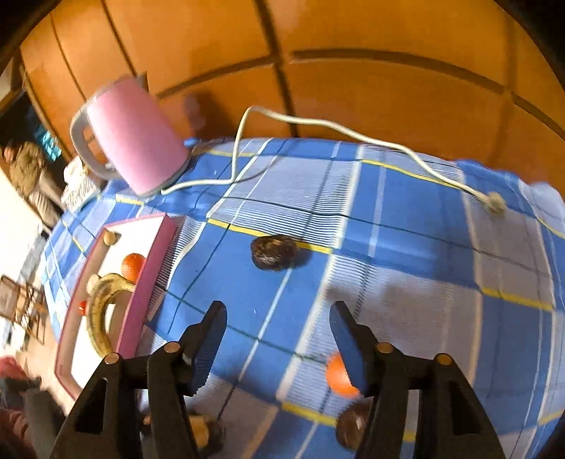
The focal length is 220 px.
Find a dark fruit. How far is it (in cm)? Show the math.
Location: (275, 252)
Endpoints: (251, 255), (297, 250)
Span in pixels = sqrt((297 - 251)**2 + (255 - 250)**2) = 46 px
True span ~ 4.5 cm
Distance from the camera = focal length * true span / span in pixels = 220 * 4.5 / 46 = 21.5 cm
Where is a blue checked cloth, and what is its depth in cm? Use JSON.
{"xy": [438, 274], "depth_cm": 17.7}
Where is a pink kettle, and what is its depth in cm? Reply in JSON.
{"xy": [134, 134], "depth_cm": 27.3}
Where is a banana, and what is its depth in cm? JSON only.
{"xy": [112, 282], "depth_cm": 21.7}
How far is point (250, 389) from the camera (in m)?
0.160
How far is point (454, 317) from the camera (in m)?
0.150
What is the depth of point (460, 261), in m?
0.176
